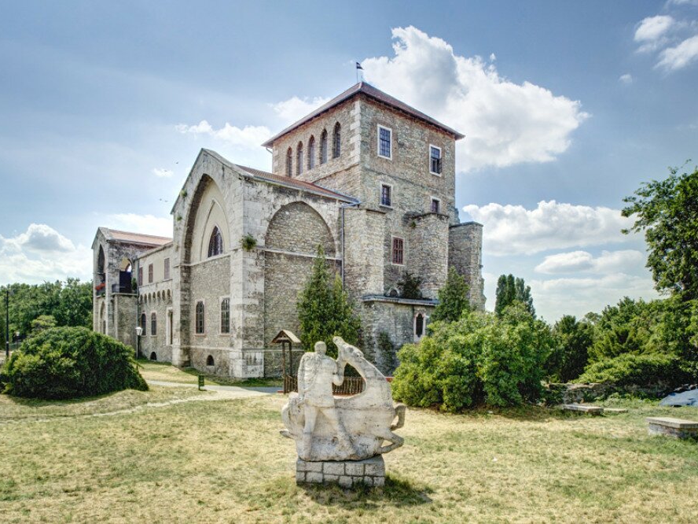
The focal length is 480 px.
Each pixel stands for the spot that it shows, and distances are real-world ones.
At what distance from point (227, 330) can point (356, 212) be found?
8.23 meters

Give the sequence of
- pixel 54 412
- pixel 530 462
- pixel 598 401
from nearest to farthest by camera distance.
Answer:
pixel 530 462, pixel 54 412, pixel 598 401

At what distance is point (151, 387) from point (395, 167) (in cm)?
1745

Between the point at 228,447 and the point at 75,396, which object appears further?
the point at 75,396

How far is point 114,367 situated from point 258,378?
6743 mm

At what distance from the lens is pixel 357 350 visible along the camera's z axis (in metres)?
6.98

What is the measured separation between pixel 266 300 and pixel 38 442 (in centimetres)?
1270

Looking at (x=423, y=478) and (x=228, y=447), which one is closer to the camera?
(x=423, y=478)

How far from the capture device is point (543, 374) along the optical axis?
13.8 meters

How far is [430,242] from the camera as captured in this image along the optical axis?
1035 inches

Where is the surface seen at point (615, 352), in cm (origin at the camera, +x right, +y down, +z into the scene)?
(1139, 388, 2049)

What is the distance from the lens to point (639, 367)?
1667 cm

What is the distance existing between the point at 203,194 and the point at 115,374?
12429mm

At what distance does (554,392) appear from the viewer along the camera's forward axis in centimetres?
1469

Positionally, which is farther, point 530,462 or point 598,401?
point 598,401

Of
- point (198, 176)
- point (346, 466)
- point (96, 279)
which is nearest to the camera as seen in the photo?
point (346, 466)

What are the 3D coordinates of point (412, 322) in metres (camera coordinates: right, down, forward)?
(3.17, 3.01, 24.02)

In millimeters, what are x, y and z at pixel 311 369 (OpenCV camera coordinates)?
(-524, 1503, 6733)

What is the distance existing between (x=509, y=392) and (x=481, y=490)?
6.57 metres

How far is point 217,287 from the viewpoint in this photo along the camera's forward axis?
23141mm

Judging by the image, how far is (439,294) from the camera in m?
23.3

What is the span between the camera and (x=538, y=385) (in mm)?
13724

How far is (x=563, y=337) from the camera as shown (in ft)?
75.8
